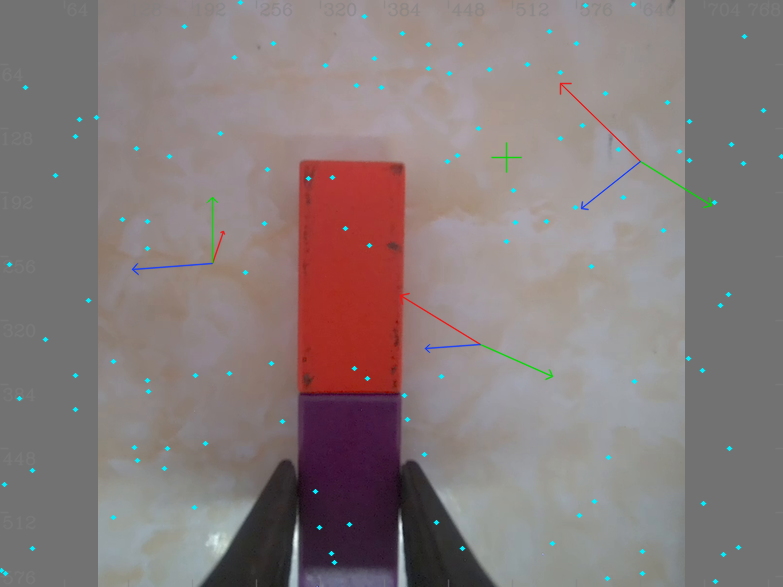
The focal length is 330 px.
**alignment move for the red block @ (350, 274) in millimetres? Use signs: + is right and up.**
(1, 51)

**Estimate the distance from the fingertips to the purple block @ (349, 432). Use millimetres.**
15

